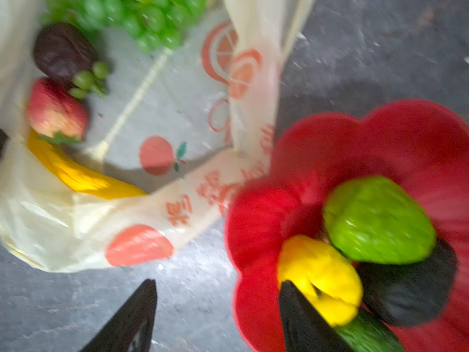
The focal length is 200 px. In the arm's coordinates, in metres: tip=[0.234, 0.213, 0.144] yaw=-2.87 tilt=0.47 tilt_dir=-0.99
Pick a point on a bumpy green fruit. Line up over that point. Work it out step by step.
Bumpy green fruit: at (375, 219)
Spot straight below the gripper: (230, 233)
Gap right in the picture ~ 0.111 m
Gap up in the picture ~ 0.019 m
Picture right, in the arm's axes = (cos(yaw), sin(yaw)) = (cos(-2.87), sin(-2.87)) = (-0.963, -0.268)
Picture up, in the arm's axes = (-sin(yaw), cos(yaw)) = (0.268, -0.963)
Move = gap right * picture right + gap up * picture up = 0.111 * (-0.963, -0.268) + 0.019 * (0.268, -0.963) = (-0.102, -0.048) m
New position = tip + move = (0.234, 0.213) + (-0.102, -0.048) = (0.132, 0.165) m
Distance to move = sqrt((-0.102)**2 + (-0.048)**2) = 0.113 m
Lined up before the move (within 0.02 m)? 0.113 >= 0.02, so no
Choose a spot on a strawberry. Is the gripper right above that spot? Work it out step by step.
Strawberry: at (54, 109)
Spot straight below the gripper: (230, 233)
Gap right in the picture ~ -0.183 m
Gap up in the picture ~ 0.114 m
Picture right, in the arm's axes = (cos(yaw), sin(yaw)) = (cos(-2.87), sin(-2.87)) = (-0.963, -0.268)
Picture up, in the arm's axes = (-sin(yaw), cos(yaw)) = (0.268, -0.963)
Move = gap right * picture right + gap up * picture up = -0.183 * (-0.963, -0.268) + 0.114 * (0.268, -0.963) = (0.207, -0.061) m
New position = tip + move = (0.234, 0.213) + (0.207, -0.061) = (0.441, 0.152) m
Distance to move = sqrt(0.207**2 + (-0.061)**2) = 0.216 m
Lined up (within 0.02 m)? 0.216 >= 0.02, so no
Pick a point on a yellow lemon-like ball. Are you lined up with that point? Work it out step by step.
Yellow lemon-like ball: at (320, 271)
Spot straight below the gripper: (230, 233)
Gap right in the picture ~ 0.073 m
Gap up in the picture ~ -0.021 m
Picture right, in the arm's axes = (cos(yaw), sin(yaw)) = (cos(-2.87), sin(-2.87)) = (-0.963, -0.268)
Picture up, in the arm's axes = (-sin(yaw), cos(yaw)) = (0.268, -0.963)
Move = gap right * picture right + gap up * picture up = 0.073 * (-0.963, -0.268) + (-0.021) * (0.268, -0.963) = (-0.076, 0.001) m
New position = tip + move = (0.234, 0.213) + (-0.076, 0.001) = (0.158, 0.214) m
Distance to move = sqrt((-0.076)**2 + 0.001**2) = 0.076 m
Lined up (within 0.02 m)? 0.076 >= 0.02, so no
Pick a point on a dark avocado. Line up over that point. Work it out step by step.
Dark avocado: at (409, 289)
Spot straight below the gripper: (230, 233)
Gap right in the picture ~ 0.144 m
Gap up in the picture ~ -0.037 m
Picture right, in the arm's axes = (cos(yaw), sin(yaw)) = (cos(-2.87), sin(-2.87)) = (-0.963, -0.268)
Picture up, in the arm's axes = (-sin(yaw), cos(yaw)) = (0.268, -0.963)
Move = gap right * picture right + gap up * picture up = 0.144 * (-0.963, -0.268) + (-0.037) * (0.268, -0.963) = (-0.149, -0.003) m
New position = tip + move = (0.234, 0.213) + (-0.149, -0.003) = (0.085, 0.210) m
Distance to move = sqrt((-0.149)**2 + (-0.003)**2) = 0.149 m
Lined up before the move (within 0.02 m)? 0.149 >= 0.02, so no
